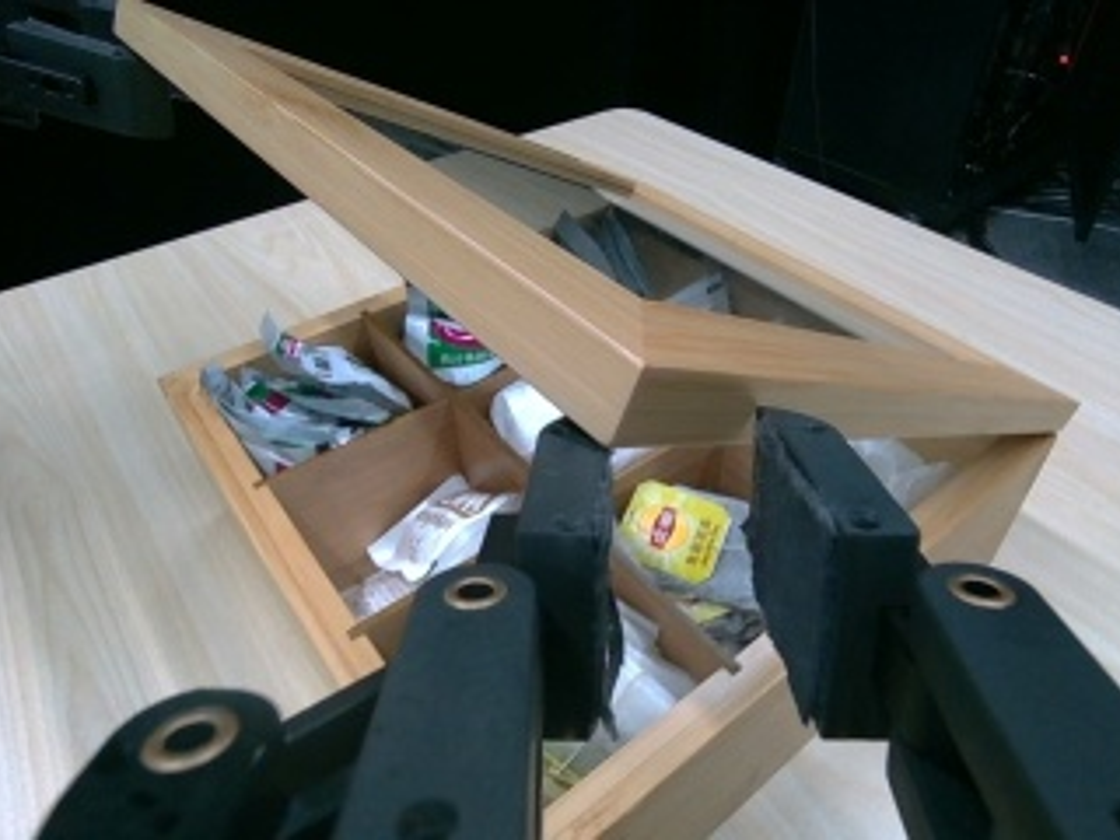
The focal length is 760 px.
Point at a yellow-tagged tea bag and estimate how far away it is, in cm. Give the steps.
Pixel: (673, 523)
Edge pixels: (628, 514), (720, 548)
Size in the image = sqrt((720 - 628)^2 + (548 - 514)^2) = 98 px
Real size ≈ 3.1 cm
Distance = focal length * real size / size in the image = 760 * 3.1 / 98 = 24.0 cm
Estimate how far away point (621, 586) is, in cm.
22.1
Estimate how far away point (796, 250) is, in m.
0.504
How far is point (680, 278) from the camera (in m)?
0.338
